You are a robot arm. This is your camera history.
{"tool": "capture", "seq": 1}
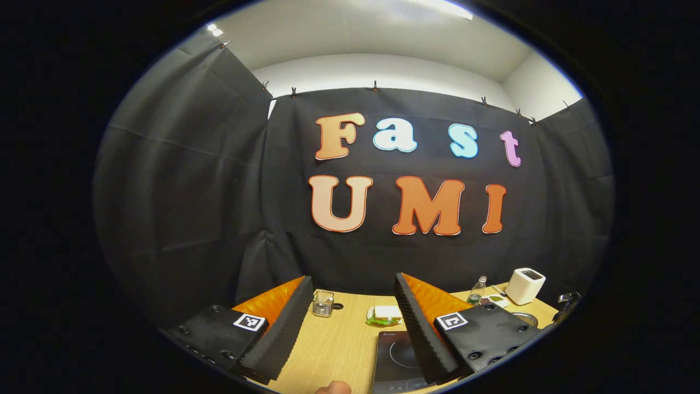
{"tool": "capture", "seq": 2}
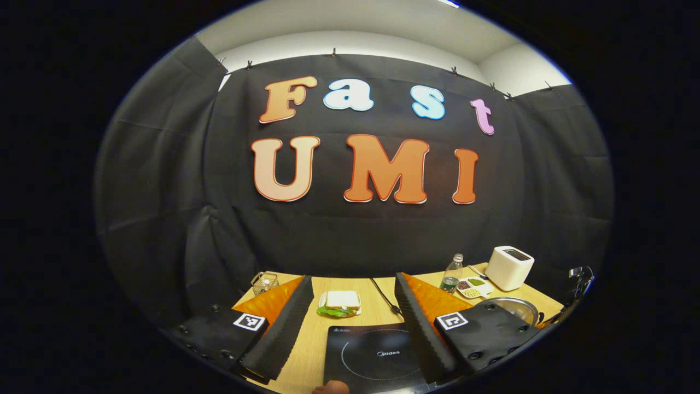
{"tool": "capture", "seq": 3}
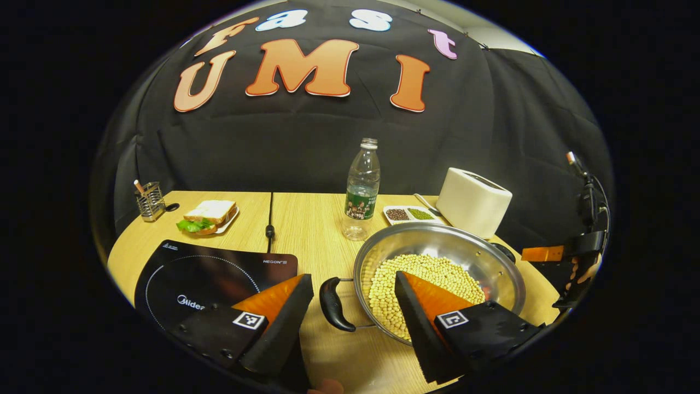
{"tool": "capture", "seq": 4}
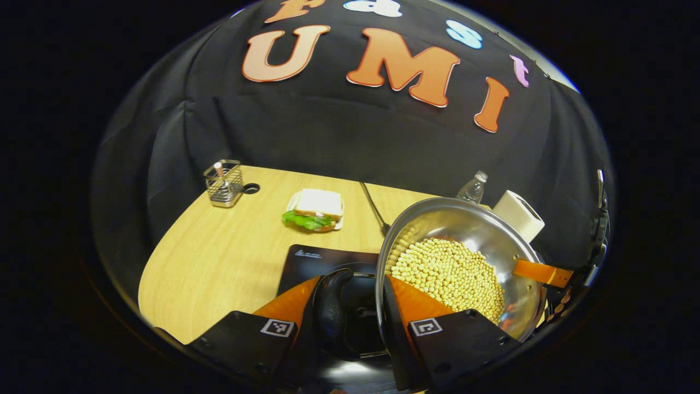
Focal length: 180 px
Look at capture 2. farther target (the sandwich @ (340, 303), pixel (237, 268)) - Pixel (237, 268)
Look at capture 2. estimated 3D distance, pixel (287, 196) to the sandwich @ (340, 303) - 19.3 inches
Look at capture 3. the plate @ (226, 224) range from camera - 12.2 inches
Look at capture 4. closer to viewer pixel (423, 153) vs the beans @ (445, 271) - The beans @ (445, 271)
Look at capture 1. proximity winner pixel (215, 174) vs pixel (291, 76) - Pixel (215, 174)
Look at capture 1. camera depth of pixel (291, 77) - 43.3 inches
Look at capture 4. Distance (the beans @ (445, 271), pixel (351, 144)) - 19.8 inches
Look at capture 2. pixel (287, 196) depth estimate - 26.5 inches
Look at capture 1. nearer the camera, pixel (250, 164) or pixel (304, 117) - Pixel (250, 164)
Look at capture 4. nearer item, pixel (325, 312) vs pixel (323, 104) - Pixel (325, 312)
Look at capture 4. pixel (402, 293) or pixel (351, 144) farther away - Pixel (351, 144)
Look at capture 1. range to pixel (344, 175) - 32.2 inches
